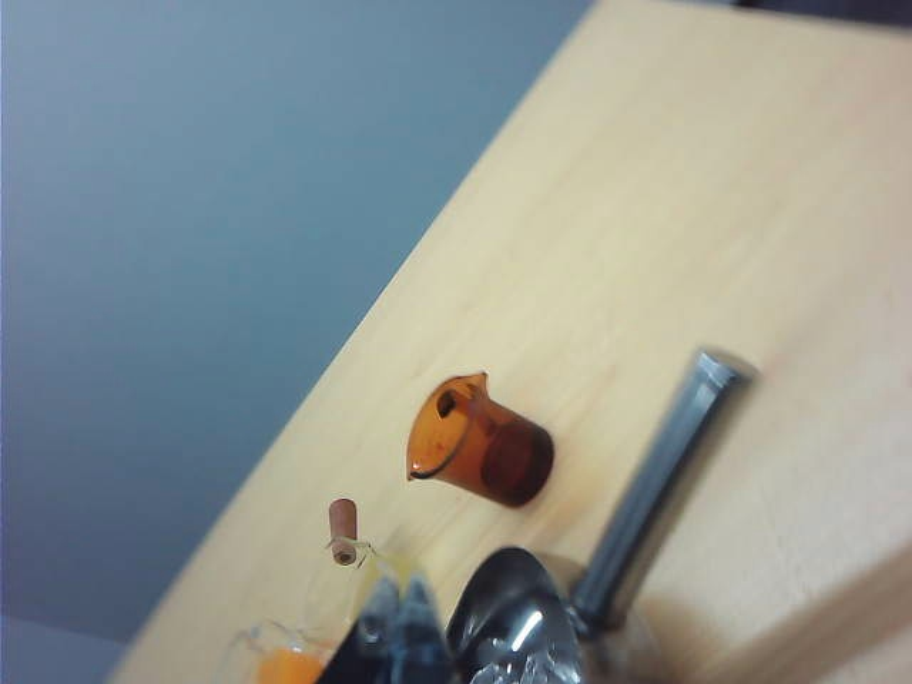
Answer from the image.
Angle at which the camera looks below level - 25°
